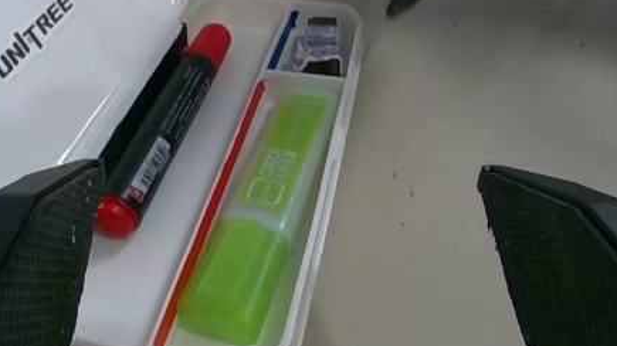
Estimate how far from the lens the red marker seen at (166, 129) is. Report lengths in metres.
0.222
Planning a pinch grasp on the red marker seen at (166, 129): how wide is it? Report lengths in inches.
0.7
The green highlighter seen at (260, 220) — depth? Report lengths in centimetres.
19.4
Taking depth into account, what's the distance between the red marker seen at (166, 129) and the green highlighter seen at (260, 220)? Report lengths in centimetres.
5.6
